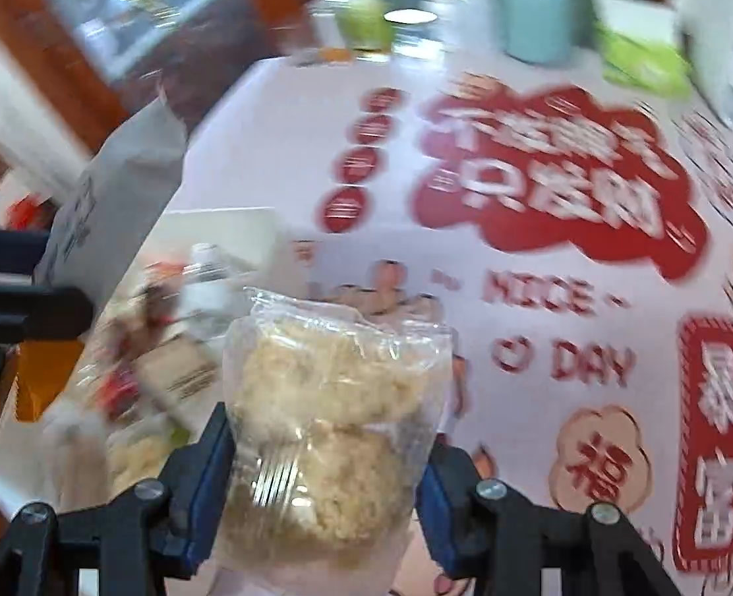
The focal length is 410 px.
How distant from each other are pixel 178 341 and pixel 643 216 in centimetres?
45.9

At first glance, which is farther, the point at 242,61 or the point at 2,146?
the point at 242,61

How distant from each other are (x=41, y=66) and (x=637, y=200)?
4.360 ft

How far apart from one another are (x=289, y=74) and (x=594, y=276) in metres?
0.56

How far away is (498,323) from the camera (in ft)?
0.99

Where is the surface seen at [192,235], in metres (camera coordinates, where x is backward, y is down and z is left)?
(-0.348, -0.059, 0.161)

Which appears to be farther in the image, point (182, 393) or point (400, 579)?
point (182, 393)

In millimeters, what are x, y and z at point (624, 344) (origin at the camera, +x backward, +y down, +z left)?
(-268, 34, -203)

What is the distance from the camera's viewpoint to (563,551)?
6.3 centimetres

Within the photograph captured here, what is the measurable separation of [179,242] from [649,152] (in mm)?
523

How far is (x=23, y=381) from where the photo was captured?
0.11 m

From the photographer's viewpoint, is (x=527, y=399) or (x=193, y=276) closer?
(x=527, y=399)

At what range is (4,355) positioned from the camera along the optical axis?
3.091 feet

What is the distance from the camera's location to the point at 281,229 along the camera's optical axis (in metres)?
0.28

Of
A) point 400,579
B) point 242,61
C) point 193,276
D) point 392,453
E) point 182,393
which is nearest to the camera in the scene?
point 392,453

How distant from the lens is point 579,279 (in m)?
0.30

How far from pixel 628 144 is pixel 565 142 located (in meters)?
0.08

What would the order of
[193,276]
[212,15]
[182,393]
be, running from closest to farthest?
[182,393], [193,276], [212,15]

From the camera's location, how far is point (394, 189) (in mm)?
399

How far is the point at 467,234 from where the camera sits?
35.1 centimetres

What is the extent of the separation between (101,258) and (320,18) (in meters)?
0.59

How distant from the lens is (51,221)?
1.00 metres

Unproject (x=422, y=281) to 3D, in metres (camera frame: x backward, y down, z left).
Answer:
(-0.337, -0.014, -0.047)
